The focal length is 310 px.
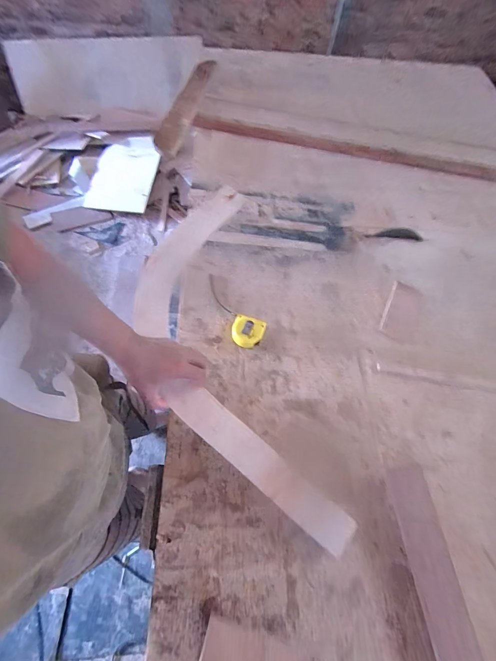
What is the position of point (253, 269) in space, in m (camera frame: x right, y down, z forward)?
(0.013, -0.151, 0.762)

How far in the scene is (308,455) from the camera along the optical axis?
0.570 metres

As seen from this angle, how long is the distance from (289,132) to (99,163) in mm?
1305

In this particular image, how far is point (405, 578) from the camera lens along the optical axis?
0.493 metres

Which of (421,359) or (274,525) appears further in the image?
(421,359)

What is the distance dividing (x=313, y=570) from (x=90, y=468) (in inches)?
15.83

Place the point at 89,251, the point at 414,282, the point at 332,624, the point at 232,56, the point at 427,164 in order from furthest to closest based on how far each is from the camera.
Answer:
1. the point at 89,251
2. the point at 232,56
3. the point at 427,164
4. the point at 414,282
5. the point at 332,624

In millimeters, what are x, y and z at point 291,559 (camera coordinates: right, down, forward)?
(71, 370, 499)

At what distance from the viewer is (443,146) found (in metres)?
0.962

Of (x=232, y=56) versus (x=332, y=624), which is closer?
(x=332, y=624)

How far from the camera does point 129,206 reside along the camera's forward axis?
180.1 cm

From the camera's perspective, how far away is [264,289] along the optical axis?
2.405ft

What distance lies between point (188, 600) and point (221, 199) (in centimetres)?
72.2

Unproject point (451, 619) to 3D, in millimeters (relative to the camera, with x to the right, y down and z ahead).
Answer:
(297, 423, 452)

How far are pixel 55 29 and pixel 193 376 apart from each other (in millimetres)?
2247

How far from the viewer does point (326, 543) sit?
0.480 meters

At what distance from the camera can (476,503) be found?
0.554m

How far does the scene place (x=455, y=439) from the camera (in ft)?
1.982

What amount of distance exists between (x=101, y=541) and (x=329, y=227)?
85.9cm

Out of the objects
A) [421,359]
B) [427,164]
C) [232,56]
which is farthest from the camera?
[232,56]

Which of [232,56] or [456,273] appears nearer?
[456,273]

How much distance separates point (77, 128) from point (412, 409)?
225.0 cm

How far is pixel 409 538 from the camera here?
1.677 feet
